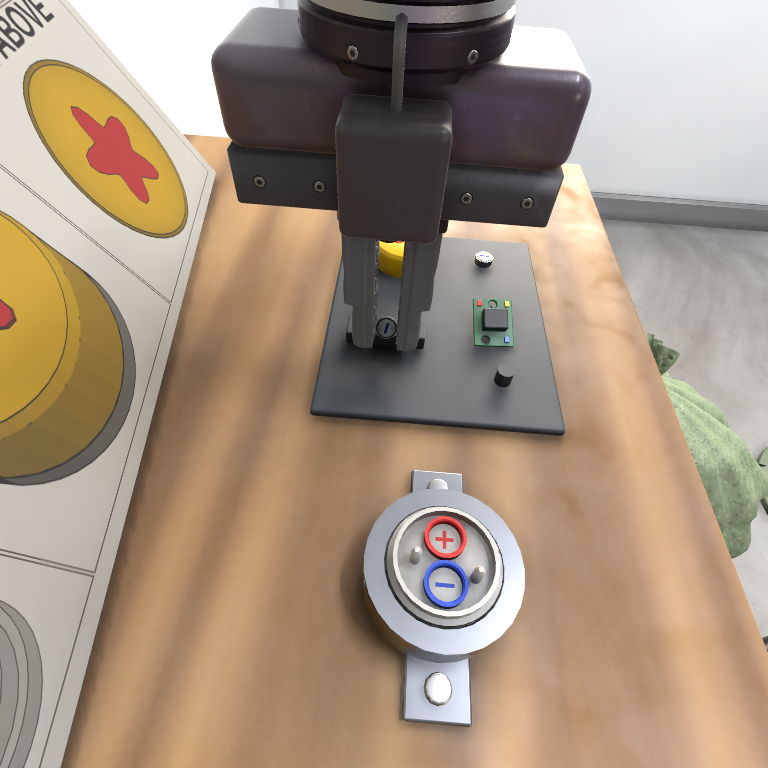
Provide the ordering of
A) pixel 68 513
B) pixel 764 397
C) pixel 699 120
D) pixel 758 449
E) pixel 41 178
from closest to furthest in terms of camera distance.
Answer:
pixel 68 513
pixel 41 178
pixel 758 449
pixel 764 397
pixel 699 120

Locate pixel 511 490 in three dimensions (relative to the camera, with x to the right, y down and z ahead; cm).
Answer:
(6.0, 5.0, 21.8)

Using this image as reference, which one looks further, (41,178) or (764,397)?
(764,397)

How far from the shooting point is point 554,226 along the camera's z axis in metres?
0.356

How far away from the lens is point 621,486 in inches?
8.75

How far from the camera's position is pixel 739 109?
4.949 feet

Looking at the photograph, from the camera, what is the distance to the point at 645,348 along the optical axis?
0.917ft

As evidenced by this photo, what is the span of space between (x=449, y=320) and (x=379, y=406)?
77 millimetres

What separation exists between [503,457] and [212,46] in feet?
3.614

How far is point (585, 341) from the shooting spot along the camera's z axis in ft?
0.922

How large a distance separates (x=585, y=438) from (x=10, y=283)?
0.267 meters

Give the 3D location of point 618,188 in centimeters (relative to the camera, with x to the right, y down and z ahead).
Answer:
(87.3, -72.8, 174.0)

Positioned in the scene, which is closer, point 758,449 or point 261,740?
point 261,740

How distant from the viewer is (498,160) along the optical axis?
0.148 meters

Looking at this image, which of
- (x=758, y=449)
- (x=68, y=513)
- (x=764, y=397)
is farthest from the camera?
(x=764, y=397)

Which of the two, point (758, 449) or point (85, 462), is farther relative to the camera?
point (758, 449)

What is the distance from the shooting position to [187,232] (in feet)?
1.014

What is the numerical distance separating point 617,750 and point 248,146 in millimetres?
238

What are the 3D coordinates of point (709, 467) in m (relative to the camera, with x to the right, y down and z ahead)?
(0.538, 0.138, 0.772)

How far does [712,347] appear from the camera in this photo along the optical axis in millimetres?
1413

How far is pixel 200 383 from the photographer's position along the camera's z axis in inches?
9.82

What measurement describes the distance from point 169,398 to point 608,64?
174.7cm

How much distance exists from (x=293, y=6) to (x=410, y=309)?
1.611 metres
